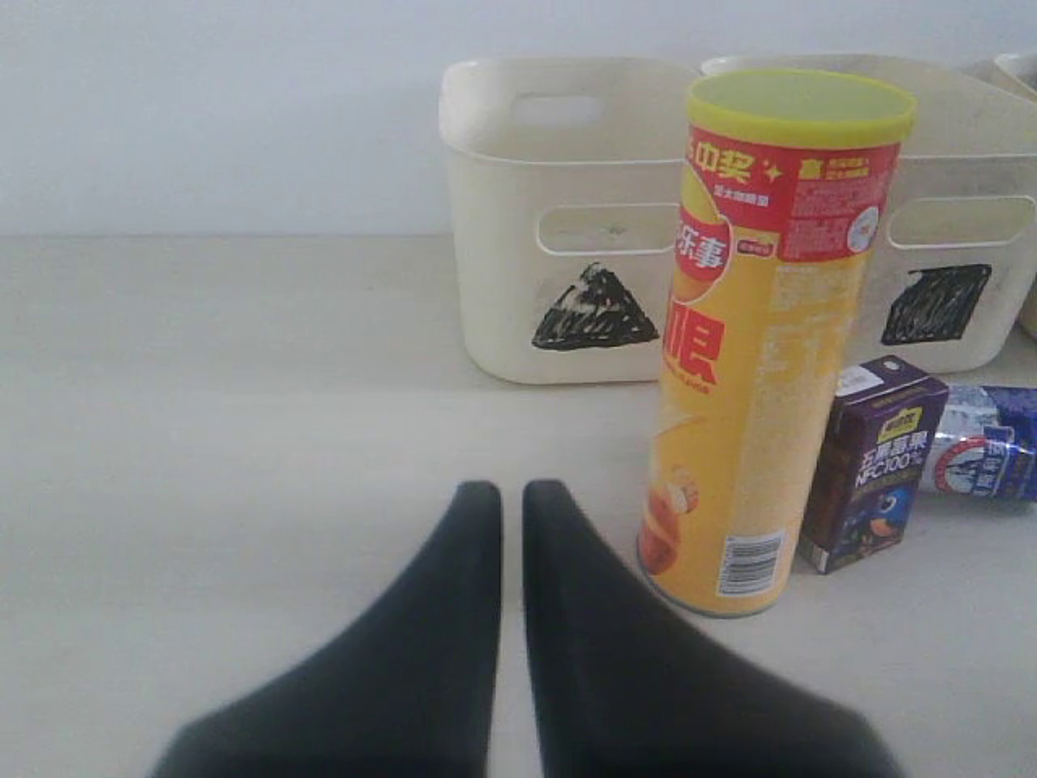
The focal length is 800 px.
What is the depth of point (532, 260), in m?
0.43
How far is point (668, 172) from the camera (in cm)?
39.9
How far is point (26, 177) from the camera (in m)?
0.65
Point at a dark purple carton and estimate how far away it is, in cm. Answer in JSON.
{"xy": [887, 406], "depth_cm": 30.7}
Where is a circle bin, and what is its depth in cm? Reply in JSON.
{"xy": [563, 146], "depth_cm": 63.8}
